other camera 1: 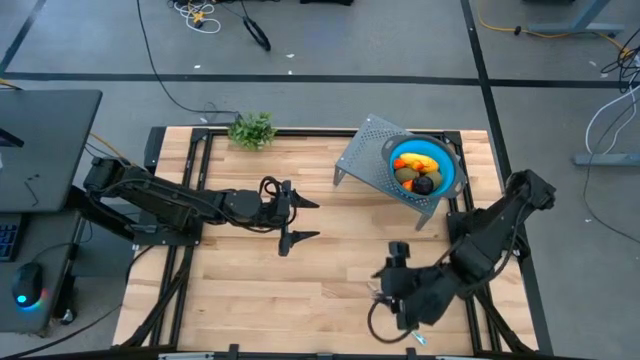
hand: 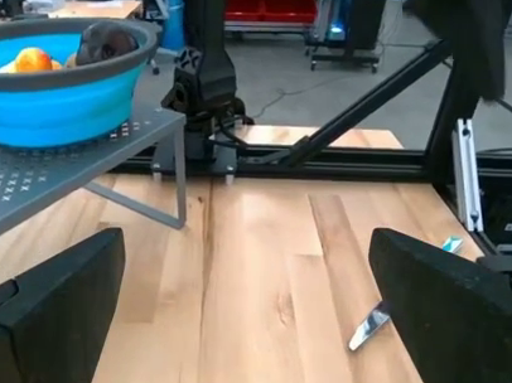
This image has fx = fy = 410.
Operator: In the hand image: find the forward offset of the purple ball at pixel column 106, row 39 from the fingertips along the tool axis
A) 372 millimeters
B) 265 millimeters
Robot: B
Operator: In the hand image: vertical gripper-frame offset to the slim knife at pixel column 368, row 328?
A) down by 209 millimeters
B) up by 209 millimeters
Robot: A
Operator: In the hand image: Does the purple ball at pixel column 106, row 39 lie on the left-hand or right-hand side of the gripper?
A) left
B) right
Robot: A
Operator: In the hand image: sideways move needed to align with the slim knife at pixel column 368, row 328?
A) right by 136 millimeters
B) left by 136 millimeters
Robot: A
